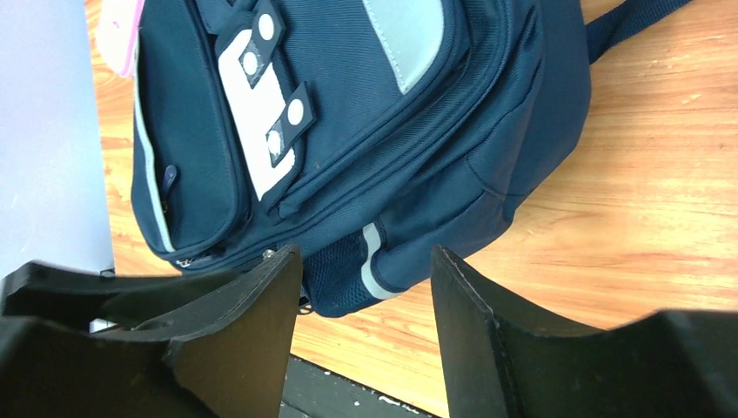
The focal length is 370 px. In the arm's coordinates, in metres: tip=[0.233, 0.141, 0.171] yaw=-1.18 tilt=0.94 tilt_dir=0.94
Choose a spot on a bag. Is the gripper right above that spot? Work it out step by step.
Bag: pixel (357, 126)
Going straight down, the gripper lands at: (425, 229)
Offset right in the image ≈ -0.022 m
Offset up in the image ≈ 0.054 m
Image right, in the arm's axes = (cos(yaw), sin(yaw)) = (cos(-1.18), sin(-1.18)) = (0.381, -0.925)
Image up, in the arm's axes = (-sin(yaw), cos(yaw)) = (0.925, 0.381)
Move = offset right × image right + offset up × image up = -0.022 × (0.381, -0.925) + 0.054 × (0.925, 0.381) = (0.042, 0.041) m
Target = tip + move = (0.233, 0.141) + (0.042, 0.041) = (0.275, 0.182) m
Distance to move = √(0.042² + 0.041²) = 0.059 m
Lined up (within 0.02 m)? 0.059 ≥ 0.02, so no
